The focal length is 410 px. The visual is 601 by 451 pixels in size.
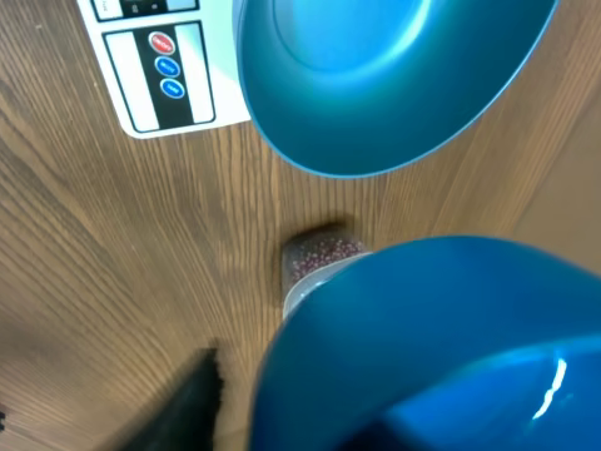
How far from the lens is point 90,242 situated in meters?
0.336

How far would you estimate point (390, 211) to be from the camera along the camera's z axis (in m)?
0.476

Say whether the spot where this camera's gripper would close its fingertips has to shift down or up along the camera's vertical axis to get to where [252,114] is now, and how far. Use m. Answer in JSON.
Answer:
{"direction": "up", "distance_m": 0.086}

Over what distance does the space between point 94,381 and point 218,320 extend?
0.175m

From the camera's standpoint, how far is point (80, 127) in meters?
0.264

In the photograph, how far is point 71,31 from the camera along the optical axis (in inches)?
8.80

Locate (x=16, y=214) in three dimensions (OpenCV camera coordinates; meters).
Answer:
(-0.213, -0.008, 0.290)

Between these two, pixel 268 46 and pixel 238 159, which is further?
pixel 238 159

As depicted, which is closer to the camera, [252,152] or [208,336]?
[252,152]

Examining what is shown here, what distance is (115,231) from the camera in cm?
33.8

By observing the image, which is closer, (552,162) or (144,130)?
(144,130)

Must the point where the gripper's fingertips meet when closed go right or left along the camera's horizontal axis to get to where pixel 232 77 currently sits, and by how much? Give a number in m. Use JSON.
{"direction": "left", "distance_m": 0.037}

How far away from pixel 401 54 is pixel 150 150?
0.188 metres

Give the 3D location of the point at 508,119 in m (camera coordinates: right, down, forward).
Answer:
(0.218, -0.111, 0.440)

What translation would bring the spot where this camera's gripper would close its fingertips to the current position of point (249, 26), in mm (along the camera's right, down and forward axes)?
(-19, -135, 110)

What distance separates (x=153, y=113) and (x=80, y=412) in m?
0.476

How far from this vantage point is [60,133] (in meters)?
0.261

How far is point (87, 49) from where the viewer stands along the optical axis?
0.763ft

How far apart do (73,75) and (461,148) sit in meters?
0.371

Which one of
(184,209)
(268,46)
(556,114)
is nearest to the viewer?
(268,46)

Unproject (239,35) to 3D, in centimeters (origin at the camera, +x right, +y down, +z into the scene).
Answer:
(-2.4, -7.6, 16.1)

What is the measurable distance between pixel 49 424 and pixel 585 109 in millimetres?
776

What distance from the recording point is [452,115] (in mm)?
256

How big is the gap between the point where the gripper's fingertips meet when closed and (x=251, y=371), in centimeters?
59.1

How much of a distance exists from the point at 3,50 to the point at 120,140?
0.085 meters

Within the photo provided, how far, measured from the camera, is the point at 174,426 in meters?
0.061

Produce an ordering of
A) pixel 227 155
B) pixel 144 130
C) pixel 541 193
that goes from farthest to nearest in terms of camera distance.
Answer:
pixel 541 193
pixel 227 155
pixel 144 130
